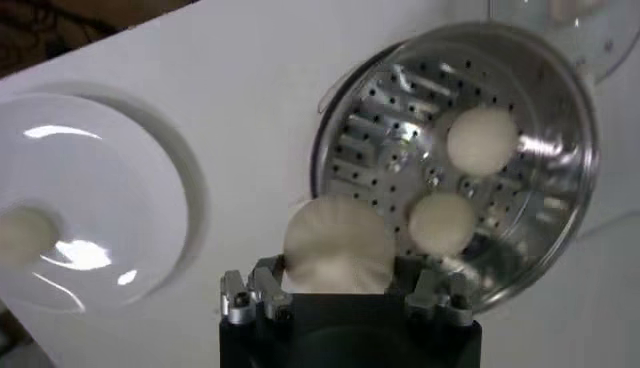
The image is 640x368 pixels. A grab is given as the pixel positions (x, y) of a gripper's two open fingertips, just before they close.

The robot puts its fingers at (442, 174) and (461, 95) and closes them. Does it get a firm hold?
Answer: No

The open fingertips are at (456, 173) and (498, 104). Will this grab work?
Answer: Yes

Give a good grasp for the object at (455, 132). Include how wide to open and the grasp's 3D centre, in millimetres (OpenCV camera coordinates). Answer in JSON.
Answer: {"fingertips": [[466, 178], [488, 101]], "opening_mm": 90, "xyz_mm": [177, -54, 381]}

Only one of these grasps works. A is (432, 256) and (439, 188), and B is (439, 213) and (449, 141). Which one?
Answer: A

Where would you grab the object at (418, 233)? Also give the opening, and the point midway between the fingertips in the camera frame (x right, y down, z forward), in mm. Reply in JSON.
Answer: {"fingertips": [[415, 250], [463, 191]], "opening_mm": 90, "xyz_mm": [138, 40, 394]}

